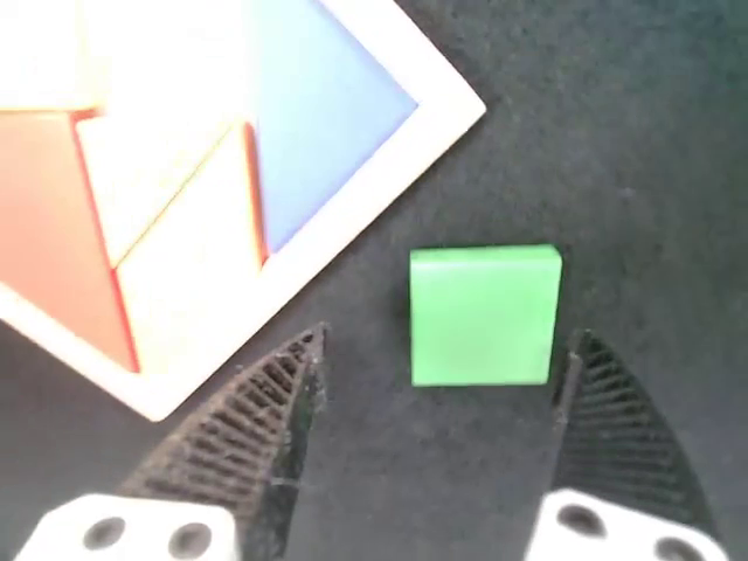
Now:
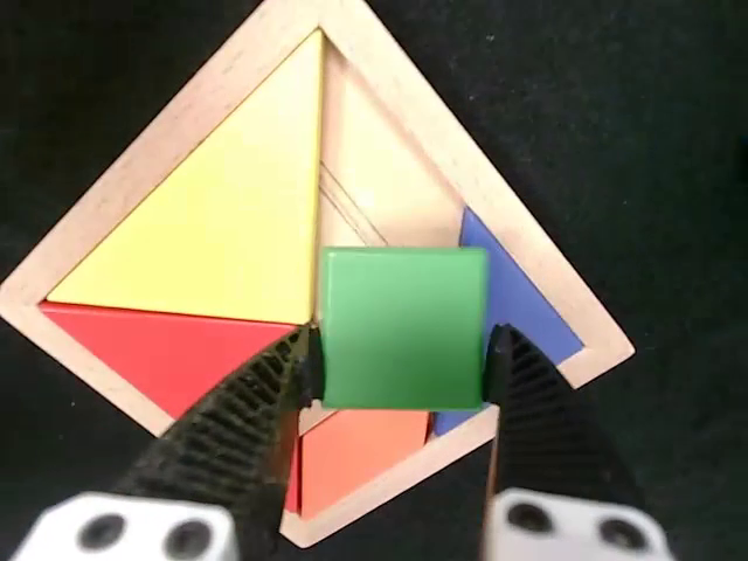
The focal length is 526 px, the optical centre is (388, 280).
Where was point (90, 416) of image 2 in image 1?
out of view
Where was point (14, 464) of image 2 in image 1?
out of view
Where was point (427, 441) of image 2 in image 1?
[258, 263]
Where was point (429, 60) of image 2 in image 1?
out of view
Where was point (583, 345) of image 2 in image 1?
[416, 105]
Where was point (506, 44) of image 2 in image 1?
out of view
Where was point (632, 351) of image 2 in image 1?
[479, 112]
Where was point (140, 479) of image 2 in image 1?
on the gripper
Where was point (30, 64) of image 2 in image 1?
out of view
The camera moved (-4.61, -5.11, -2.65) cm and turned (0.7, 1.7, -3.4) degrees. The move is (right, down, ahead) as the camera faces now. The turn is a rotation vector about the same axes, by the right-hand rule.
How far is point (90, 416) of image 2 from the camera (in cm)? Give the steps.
In image 1: out of view, so can't triangulate
Depth by eye ≈ 15.4 cm
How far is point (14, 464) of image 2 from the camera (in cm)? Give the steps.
In image 1: out of view, so can't triangulate
Depth by eye ≈ 16.2 cm
